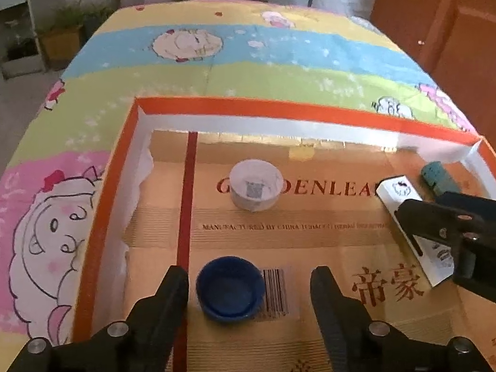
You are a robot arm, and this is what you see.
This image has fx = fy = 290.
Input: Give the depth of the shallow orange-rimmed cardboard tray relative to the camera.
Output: 187 millimetres.
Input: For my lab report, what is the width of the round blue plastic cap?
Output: 31 millimetres.
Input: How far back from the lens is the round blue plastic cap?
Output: 126 millimetres.
